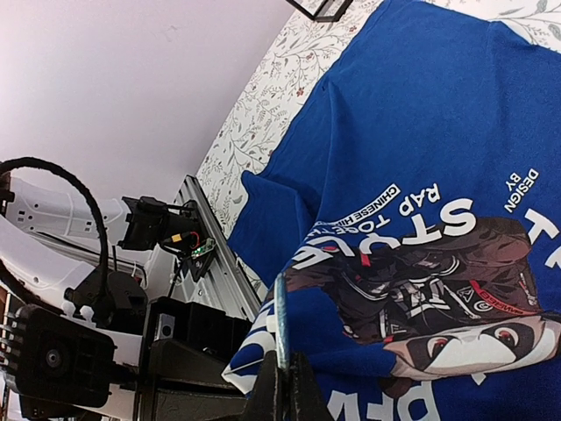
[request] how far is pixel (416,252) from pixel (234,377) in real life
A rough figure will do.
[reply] 168 millimetres
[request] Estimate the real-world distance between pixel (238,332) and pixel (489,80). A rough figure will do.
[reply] 273 millimetres
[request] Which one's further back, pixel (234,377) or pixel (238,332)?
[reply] pixel (238,332)
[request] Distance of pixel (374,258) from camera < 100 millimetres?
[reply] no
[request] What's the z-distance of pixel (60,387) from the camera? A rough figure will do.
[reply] 79 millimetres
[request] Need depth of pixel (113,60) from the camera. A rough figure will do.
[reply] 514 millimetres
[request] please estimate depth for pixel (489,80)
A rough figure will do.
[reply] 193 millimetres
